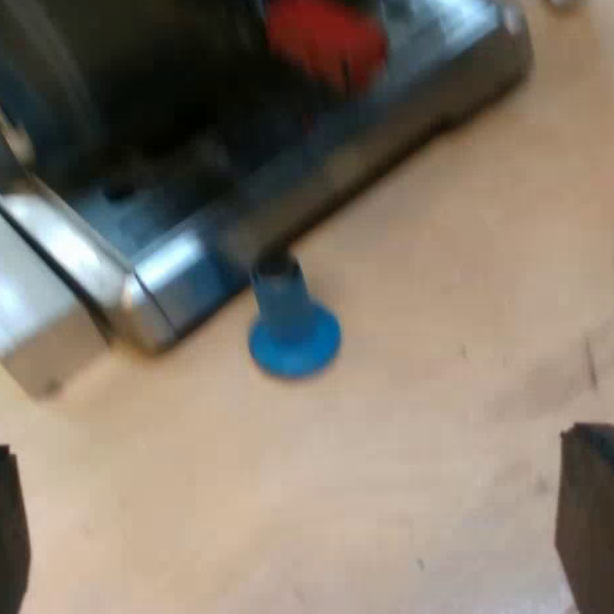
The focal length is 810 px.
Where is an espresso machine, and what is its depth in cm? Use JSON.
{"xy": [47, 261], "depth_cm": 45.9}
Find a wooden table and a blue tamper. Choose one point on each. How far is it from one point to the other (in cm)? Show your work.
Wooden table: pixel (473, 321), depth ≈ 43.2 cm
Blue tamper: pixel (293, 328), depth ≈ 40.8 cm
Gap across the image ≈ 9.7 cm
Depth gap = 43.2 − 40.8 = 2.4 cm
Total distance = √(gap across the image² + depth gap²) = √(9.7² + 2.4²) = 10.0 cm
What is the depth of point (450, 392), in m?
0.410
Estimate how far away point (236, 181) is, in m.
0.453
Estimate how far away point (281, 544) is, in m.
0.379
